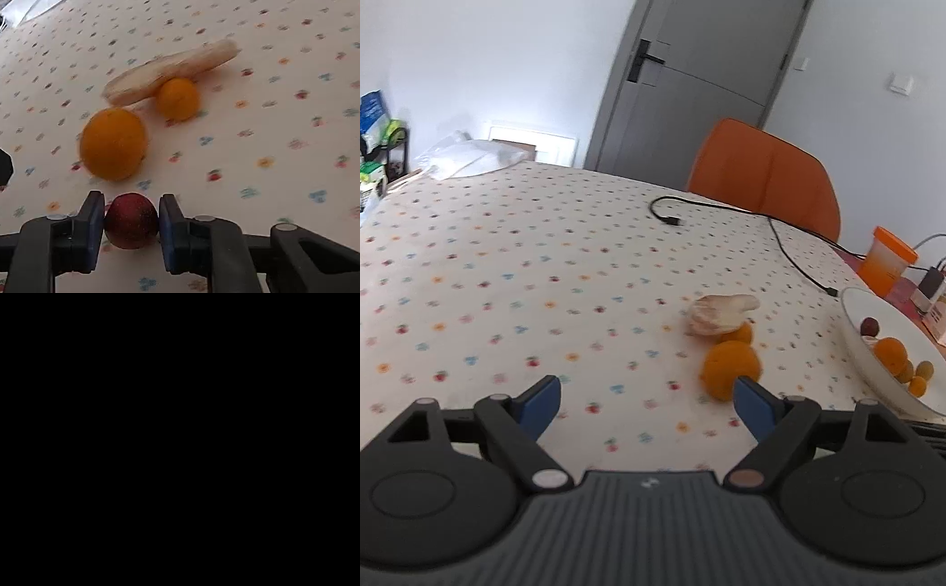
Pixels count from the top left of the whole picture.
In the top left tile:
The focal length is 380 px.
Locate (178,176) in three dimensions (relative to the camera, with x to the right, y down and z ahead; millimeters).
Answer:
(-1, 16, 195)

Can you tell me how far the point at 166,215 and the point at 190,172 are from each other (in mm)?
82

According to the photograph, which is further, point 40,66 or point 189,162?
point 40,66

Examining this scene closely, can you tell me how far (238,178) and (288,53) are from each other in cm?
10.8

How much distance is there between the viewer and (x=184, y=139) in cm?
21.5

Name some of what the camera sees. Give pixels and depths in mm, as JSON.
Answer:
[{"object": "small dark red fruit", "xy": [131, 219], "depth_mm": 125}]

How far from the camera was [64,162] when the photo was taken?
0.231 meters

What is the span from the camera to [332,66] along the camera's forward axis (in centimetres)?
21.9

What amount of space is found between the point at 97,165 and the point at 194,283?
0.254 ft

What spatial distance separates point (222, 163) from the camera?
0.632ft

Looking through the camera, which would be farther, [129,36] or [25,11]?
[25,11]

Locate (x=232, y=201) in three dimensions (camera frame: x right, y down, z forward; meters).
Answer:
(0.024, 0.026, 0.174)

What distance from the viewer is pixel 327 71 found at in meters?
0.218

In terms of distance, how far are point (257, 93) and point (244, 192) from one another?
7.3 centimetres

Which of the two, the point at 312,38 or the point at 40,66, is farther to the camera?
the point at 40,66

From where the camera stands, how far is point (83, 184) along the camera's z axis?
211 millimetres

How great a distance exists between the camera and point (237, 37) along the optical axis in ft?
0.906

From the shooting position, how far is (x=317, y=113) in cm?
19.6
